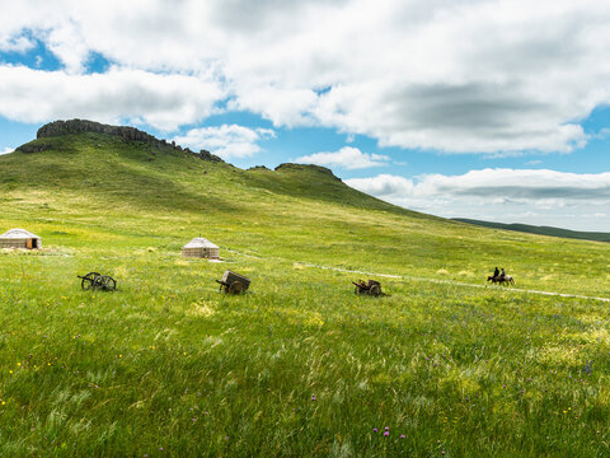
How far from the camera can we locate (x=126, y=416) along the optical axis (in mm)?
3362

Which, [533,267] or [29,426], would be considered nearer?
[29,426]

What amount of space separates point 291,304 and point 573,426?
970 cm

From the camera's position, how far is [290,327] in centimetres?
878

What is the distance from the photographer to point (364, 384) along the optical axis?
4.67 meters

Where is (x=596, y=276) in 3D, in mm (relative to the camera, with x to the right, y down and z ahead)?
(32970, 5481, 43900)

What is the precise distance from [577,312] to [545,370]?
1221 cm

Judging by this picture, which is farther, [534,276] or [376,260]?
[376,260]

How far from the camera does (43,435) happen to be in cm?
278

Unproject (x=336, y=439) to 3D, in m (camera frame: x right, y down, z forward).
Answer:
(0.27, 1.91, 3.24)

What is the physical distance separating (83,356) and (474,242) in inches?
3167

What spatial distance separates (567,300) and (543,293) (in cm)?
408

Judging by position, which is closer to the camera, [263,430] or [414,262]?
[263,430]

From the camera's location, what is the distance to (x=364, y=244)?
65.0 m

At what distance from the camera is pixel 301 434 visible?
11.3ft

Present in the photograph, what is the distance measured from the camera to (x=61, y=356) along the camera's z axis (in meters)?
4.71

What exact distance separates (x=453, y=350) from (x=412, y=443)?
5071mm

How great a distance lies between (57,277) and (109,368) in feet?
49.2

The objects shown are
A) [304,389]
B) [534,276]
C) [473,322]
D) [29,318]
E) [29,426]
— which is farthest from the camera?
[534,276]

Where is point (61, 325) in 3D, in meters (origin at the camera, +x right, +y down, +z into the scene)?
(-4.85, 1.92, 6.57)

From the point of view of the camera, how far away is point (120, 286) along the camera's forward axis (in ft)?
48.1

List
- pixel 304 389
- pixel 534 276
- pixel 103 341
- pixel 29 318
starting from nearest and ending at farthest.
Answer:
pixel 304 389, pixel 103 341, pixel 29 318, pixel 534 276

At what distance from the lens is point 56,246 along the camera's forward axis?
43785 millimetres
